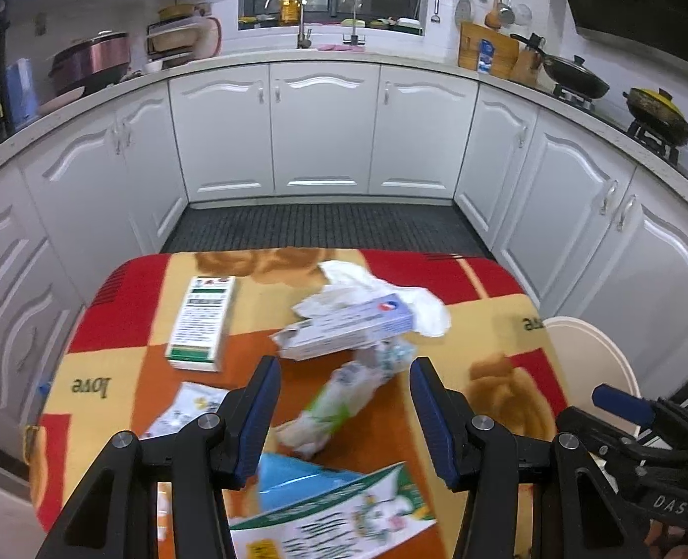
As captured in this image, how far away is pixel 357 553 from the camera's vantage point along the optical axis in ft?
0.374

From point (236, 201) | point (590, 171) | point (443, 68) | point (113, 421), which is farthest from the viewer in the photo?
point (236, 201)

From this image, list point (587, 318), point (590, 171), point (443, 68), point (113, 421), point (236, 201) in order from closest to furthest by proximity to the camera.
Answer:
point (113, 421), point (590, 171), point (587, 318), point (443, 68), point (236, 201)

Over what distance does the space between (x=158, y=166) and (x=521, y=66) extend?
1.833 meters

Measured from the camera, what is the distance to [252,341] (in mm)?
285

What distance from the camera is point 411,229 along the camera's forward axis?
1.387 m

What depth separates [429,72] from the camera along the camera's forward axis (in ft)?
3.493

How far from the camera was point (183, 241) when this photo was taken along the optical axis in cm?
123.7

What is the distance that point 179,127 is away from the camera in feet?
3.657

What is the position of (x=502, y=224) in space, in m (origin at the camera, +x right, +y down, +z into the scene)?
(0.640, -0.230, 1.109)

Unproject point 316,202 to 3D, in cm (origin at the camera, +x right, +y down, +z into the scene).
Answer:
(-13.9, -38.7, 150.3)

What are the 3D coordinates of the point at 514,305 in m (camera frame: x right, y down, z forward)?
(0.214, 0.031, 0.340)

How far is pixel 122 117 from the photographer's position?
0.694 metres

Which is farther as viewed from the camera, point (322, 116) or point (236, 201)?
point (236, 201)

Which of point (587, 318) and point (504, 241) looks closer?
point (587, 318)

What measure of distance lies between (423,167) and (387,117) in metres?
0.320

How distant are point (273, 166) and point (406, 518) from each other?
4.672 ft

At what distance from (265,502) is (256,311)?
19.7 cm

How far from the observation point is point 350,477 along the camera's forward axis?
0.579 ft

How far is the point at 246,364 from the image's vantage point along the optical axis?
266 mm

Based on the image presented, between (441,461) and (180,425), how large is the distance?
0.221 meters

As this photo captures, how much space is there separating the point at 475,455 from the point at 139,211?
3.884ft

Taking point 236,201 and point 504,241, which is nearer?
point 504,241
